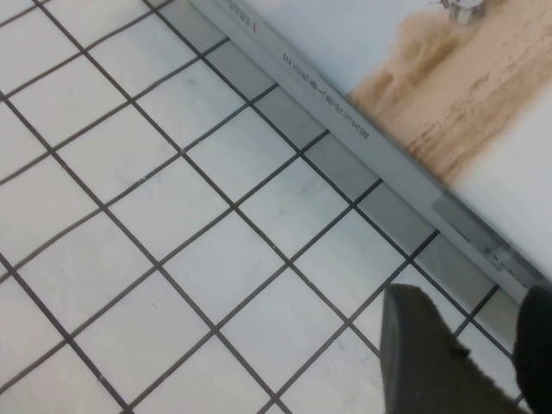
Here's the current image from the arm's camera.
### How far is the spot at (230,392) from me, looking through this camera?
8.8 in.

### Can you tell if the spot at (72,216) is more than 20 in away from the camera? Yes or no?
No.

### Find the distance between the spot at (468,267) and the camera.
10.4 in.

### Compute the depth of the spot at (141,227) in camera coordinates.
9.7 in.

